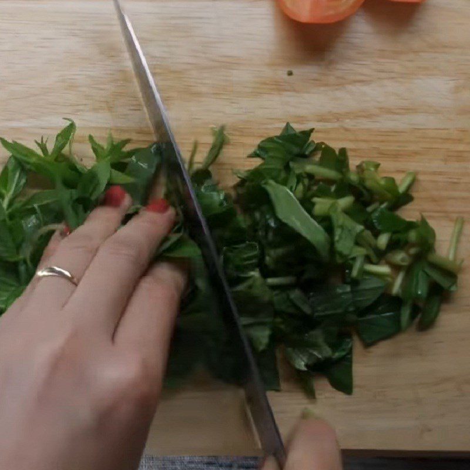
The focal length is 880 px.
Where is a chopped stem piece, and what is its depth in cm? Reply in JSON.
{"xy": [455, 238], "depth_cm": 47.4}
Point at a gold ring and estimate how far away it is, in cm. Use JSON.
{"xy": [57, 274], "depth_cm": 39.4}
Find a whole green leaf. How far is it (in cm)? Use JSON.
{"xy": [298, 217], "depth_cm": 44.3}
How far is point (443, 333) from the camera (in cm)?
46.6
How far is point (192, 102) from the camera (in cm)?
48.6
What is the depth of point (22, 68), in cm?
48.3
